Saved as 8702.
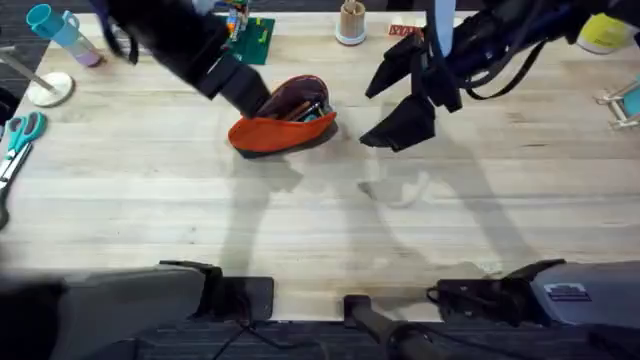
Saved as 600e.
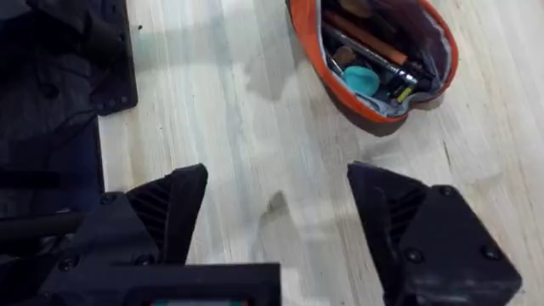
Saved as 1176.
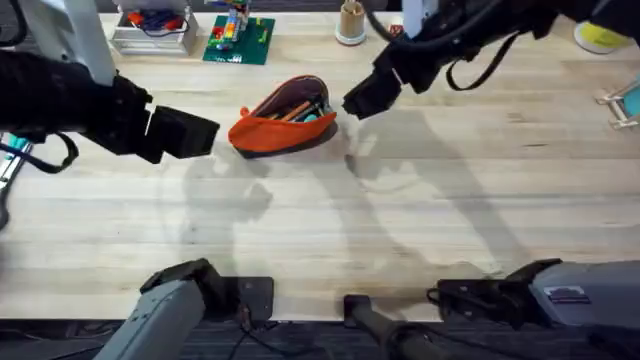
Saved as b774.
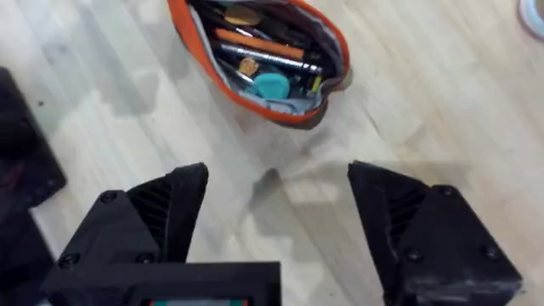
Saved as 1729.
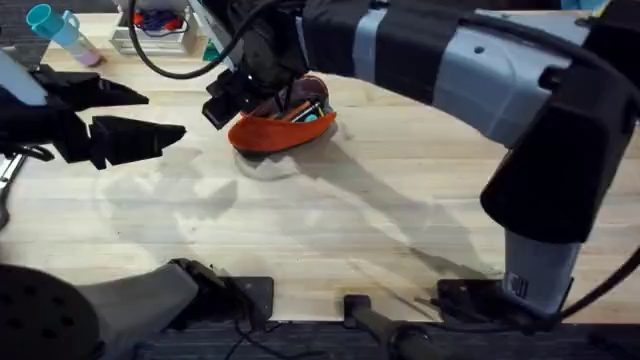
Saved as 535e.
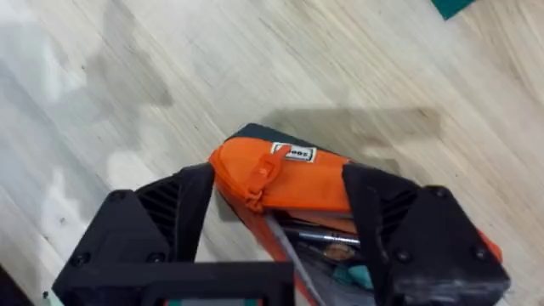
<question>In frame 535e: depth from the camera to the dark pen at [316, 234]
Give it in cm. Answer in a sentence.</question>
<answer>Relative to the camera, the dark pen at [316, 234] sits at a depth of 25.6 centimeters.</answer>
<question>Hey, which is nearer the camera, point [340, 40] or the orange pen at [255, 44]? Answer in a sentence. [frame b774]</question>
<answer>Of point [340, 40] and the orange pen at [255, 44], the shallower in depth is point [340, 40].</answer>
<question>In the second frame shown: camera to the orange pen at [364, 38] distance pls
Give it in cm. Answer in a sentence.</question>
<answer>From where the picture was taken, the orange pen at [364, 38] is about 33.8 centimeters away.</answer>
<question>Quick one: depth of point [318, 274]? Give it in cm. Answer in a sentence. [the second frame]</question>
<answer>The distance from the camera to point [318, 274] is 36.2 centimeters.</answer>
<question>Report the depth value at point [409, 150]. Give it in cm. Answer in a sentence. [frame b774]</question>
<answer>The estimated depth of point [409, 150] from the camera is 35.4 centimeters.</answer>
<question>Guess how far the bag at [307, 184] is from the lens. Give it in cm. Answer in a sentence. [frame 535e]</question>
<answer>Along the camera's viewing axis, the bag at [307, 184] is 22.1 centimeters out.</answer>
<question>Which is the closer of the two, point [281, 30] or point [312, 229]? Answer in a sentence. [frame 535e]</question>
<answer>Comparing point [281, 30] with point [312, 229], the nearer to the camera is point [312, 229].</answer>
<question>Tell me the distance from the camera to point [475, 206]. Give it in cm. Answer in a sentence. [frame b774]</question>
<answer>Point [475, 206] appears at a camera distance of 34.2 centimeters.</answer>
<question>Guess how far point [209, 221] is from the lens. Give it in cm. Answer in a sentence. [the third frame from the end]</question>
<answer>From the lens, point [209, 221] is about 39.1 centimeters away.</answer>
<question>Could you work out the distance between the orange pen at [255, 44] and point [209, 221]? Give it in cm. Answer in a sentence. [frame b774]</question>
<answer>The orange pen at [255, 44] and point [209, 221] sit about 22.1 centimeters from each other.</answer>
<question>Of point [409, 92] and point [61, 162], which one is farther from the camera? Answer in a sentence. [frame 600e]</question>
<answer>For point [61, 162] versus point [409, 92], the deeper object is point [61, 162].</answer>
